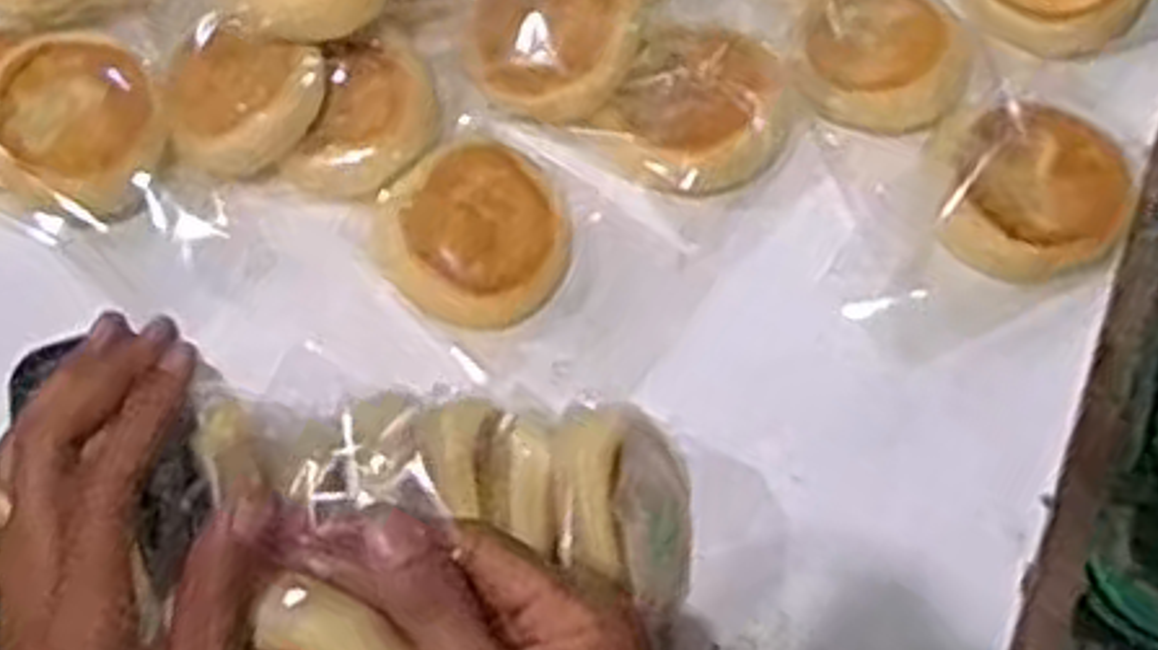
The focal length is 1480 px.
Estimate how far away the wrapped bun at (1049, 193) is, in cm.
75.6
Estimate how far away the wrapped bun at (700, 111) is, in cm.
78.9
